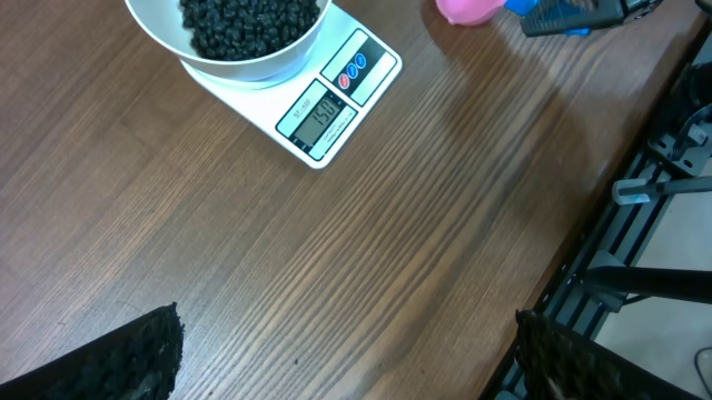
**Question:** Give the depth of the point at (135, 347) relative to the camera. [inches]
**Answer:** 3 inches

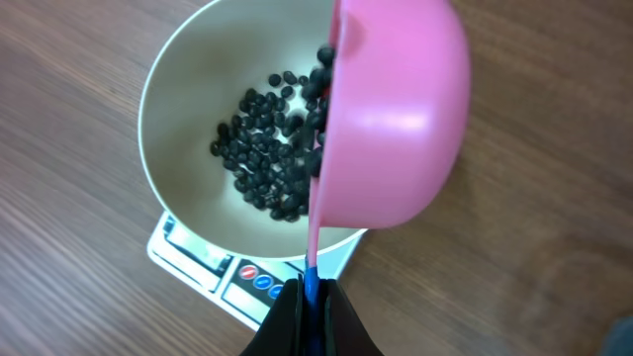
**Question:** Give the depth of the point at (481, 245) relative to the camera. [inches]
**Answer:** 10 inches

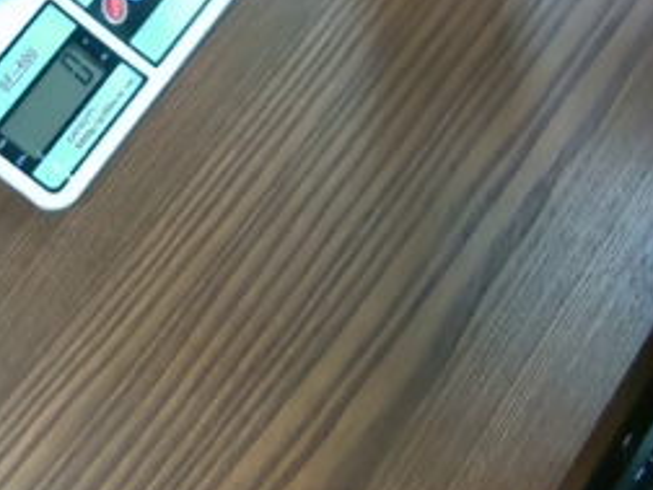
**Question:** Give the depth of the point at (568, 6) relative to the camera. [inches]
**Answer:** 18 inches

